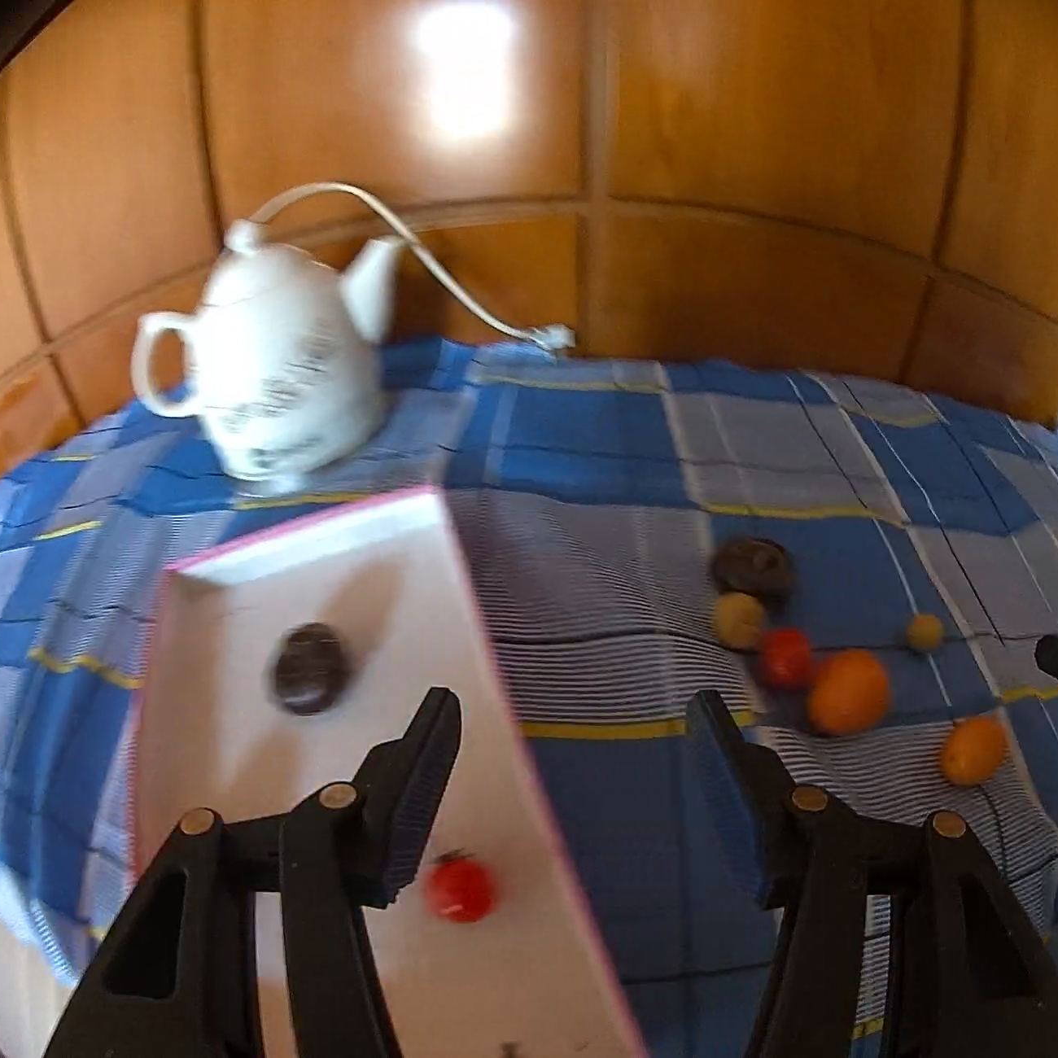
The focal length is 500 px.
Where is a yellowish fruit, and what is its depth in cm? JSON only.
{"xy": [739, 621], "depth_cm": 23.6}
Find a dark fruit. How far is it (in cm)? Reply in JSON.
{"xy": [308, 668], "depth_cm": 20.1}
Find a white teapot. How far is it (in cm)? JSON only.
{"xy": [273, 367], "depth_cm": 26.7}
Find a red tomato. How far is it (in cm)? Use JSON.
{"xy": [461, 889], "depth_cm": 14.4}
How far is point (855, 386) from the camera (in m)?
0.455
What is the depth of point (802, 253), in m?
0.390
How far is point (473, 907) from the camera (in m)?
0.143
